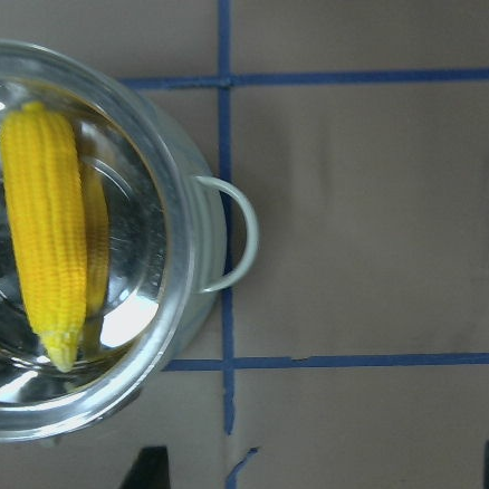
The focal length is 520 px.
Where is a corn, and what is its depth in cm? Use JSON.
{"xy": [38, 147], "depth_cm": 34.1}
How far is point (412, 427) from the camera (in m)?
0.454
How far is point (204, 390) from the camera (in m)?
0.452
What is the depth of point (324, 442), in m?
0.457
